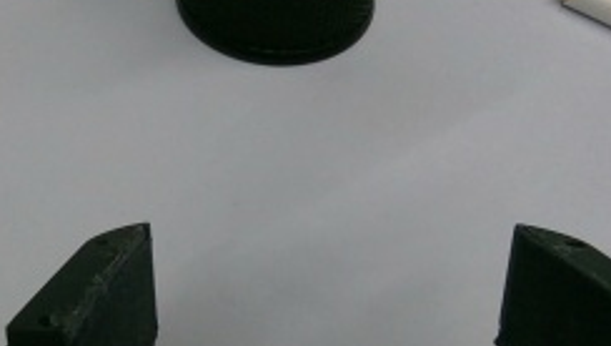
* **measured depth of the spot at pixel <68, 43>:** 22 cm
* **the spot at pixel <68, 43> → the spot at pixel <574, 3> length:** 22 cm
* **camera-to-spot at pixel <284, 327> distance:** 16 cm
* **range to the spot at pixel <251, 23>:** 21 cm
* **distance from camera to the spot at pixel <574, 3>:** 25 cm
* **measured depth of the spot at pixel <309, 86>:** 22 cm
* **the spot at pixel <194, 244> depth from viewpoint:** 17 cm
